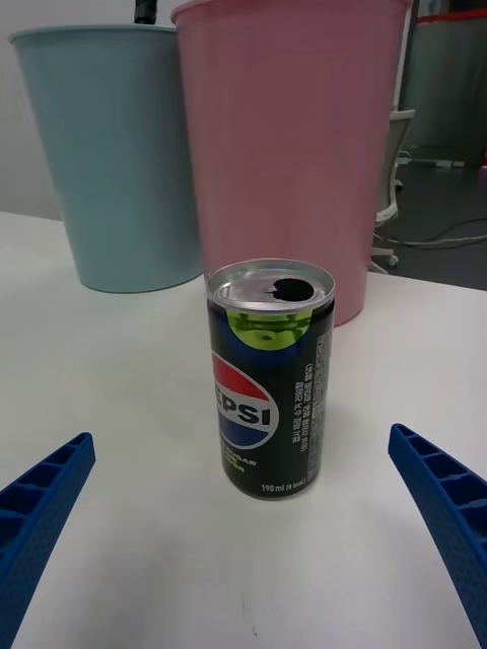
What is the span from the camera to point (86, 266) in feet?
1.325

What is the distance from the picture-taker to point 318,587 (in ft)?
0.510

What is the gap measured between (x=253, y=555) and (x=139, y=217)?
0.298 metres

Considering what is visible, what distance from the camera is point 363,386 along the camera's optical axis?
26.2cm

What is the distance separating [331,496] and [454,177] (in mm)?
6073

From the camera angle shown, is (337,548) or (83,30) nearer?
(337,548)

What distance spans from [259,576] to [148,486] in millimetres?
71

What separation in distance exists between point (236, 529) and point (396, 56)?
0.294 metres

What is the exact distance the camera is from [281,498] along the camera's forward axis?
190 millimetres

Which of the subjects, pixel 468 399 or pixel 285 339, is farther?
pixel 468 399

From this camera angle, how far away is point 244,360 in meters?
0.152

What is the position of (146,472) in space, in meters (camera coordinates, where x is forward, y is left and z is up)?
(0.208, 0.049, -0.076)

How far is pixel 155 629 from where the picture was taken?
5.71 inches

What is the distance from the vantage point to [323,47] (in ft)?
0.731

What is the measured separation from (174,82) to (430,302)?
0.971 ft

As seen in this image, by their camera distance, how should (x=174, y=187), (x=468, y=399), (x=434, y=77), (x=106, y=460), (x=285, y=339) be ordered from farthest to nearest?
(x=434, y=77) > (x=174, y=187) > (x=468, y=399) > (x=106, y=460) > (x=285, y=339)

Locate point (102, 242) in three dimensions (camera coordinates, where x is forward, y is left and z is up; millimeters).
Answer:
(380, 130, 81)

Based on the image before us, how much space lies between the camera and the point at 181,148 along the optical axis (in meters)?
0.361

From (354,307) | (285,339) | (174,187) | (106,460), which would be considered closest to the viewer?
(285,339)

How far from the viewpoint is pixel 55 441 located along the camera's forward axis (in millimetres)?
229

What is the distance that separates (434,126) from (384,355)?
268.68 inches

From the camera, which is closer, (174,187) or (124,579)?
(124,579)

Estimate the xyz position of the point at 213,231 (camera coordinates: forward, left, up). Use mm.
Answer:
(309, 20, 74)
